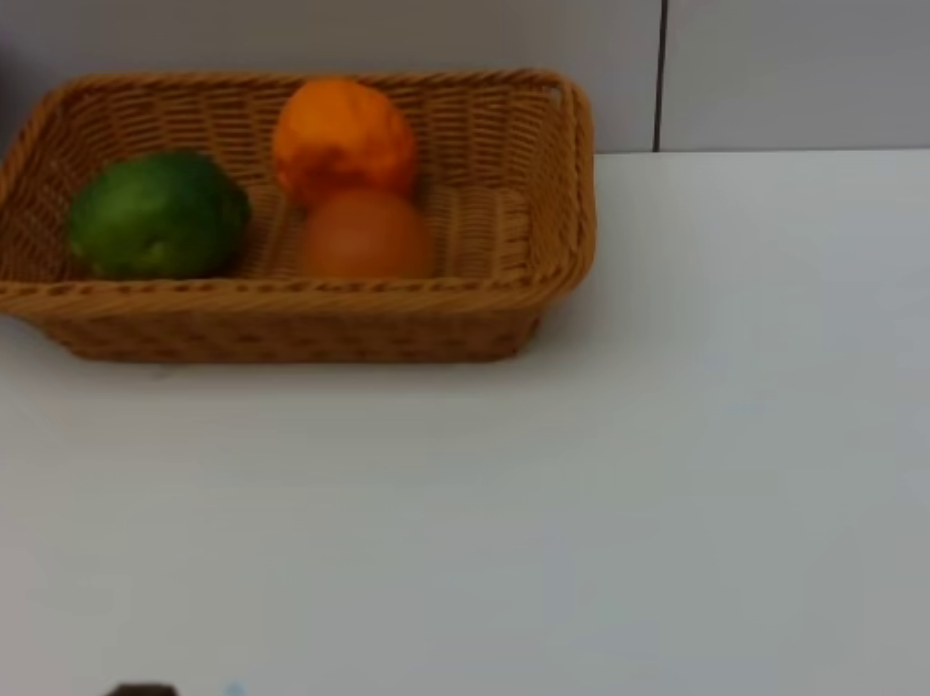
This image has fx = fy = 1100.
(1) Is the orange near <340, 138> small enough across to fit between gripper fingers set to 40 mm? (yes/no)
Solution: No
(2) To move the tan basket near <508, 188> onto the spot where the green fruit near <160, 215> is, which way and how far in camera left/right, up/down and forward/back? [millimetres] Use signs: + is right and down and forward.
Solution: (-163, 39, -105)
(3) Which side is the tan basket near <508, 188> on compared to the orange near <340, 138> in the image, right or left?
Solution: right
